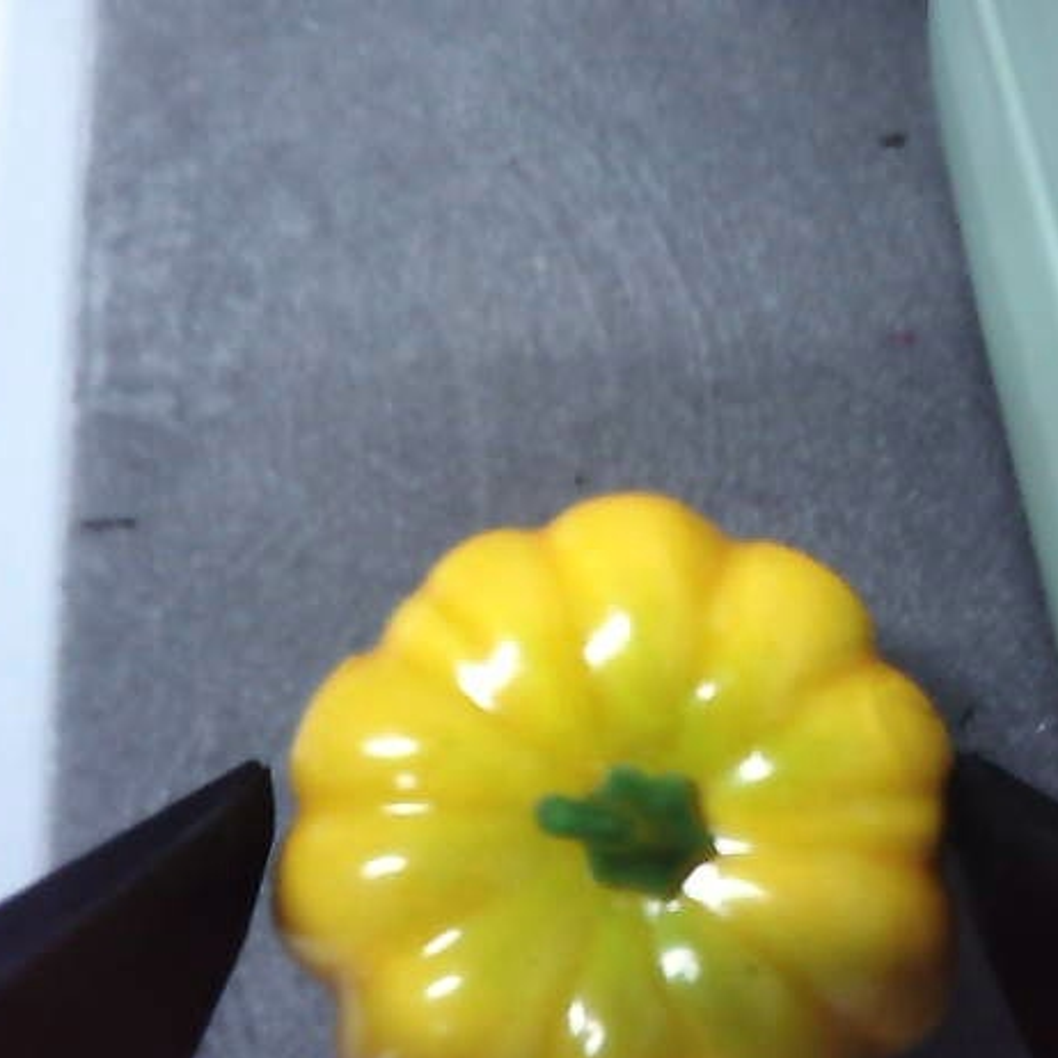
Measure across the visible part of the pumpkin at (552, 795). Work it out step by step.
True span ≈ 6.9 cm
Opposite edges: (297, 793), (940, 800)
Apparent span = sqrt((940 - 297)^2 + (800 - 793)^2) = 643 px
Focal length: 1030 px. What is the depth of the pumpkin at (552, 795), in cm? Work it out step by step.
Distance = focal length * true span / apparent span = 1030 * 6.9 / 643 = 11.1 cm
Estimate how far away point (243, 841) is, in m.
0.114
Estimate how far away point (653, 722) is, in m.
0.108
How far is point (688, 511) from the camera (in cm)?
12.2
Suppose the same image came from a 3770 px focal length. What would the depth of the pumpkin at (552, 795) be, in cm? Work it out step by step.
Distance = focal length * true span / apparent span = 3770 * 6.9 / 643 = 40.5 cm
